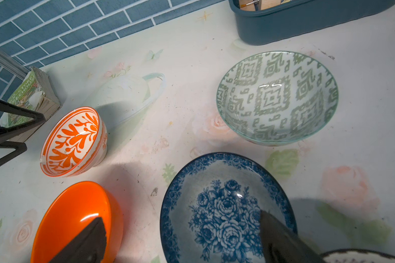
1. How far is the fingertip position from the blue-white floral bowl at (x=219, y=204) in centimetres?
12.1
